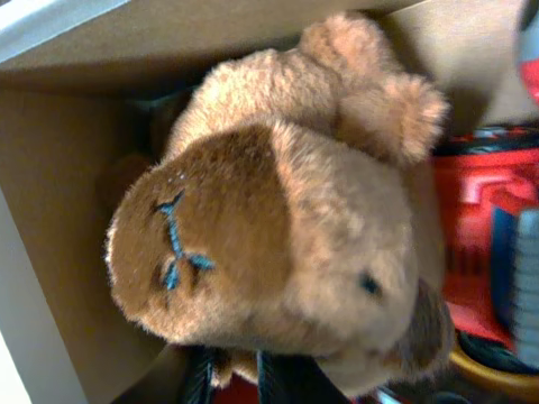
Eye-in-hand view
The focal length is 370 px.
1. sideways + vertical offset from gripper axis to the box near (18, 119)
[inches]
You'd move 1.9 in to the left and 2.1 in up.
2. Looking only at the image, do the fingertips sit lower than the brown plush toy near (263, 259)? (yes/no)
Yes.
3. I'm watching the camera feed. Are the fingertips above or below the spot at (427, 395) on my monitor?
The fingertips appear above the spot at (427, 395) in the picture.
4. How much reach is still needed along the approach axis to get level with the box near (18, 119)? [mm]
Roughly 10 mm ahead of the tips.
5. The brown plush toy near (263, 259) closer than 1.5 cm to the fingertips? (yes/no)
No
